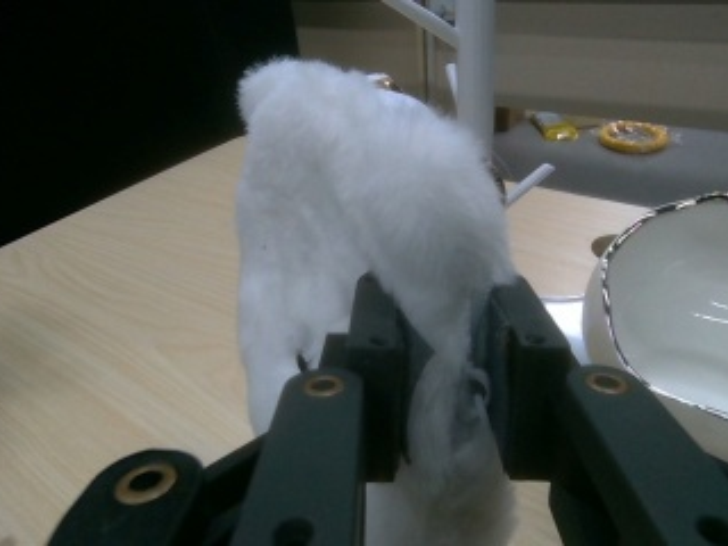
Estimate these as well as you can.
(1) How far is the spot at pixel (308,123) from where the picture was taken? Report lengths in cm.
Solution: 11.3 centimetres
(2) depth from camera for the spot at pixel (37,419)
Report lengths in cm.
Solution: 33.3 centimetres
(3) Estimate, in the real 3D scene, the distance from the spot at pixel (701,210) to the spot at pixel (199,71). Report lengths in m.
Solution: 1.185 metres
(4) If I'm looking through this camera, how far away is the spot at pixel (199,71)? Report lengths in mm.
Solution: 1186 millimetres
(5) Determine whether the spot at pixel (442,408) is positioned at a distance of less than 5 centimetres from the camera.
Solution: nope
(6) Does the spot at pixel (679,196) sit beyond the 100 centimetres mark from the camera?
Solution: yep
